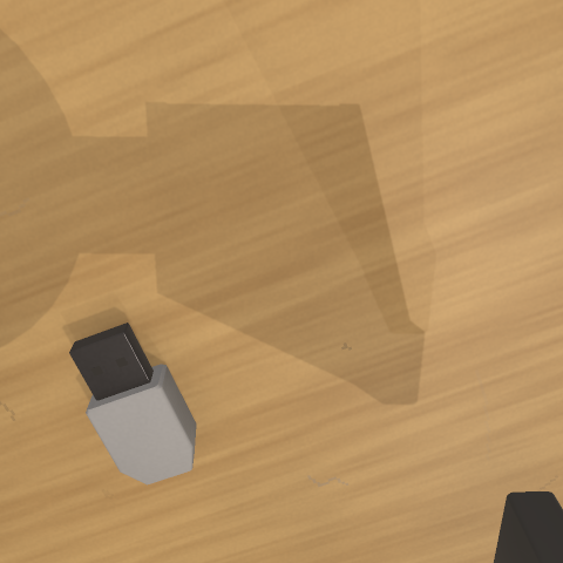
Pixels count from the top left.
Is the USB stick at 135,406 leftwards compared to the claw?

Yes.

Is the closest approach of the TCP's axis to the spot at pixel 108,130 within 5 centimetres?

No.

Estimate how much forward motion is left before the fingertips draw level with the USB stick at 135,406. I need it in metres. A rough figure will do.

0.03 metres.

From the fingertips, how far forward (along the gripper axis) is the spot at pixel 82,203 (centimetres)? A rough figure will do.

4 centimetres.

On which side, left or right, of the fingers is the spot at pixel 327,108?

Right.

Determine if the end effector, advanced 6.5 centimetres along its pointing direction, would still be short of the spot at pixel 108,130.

No.

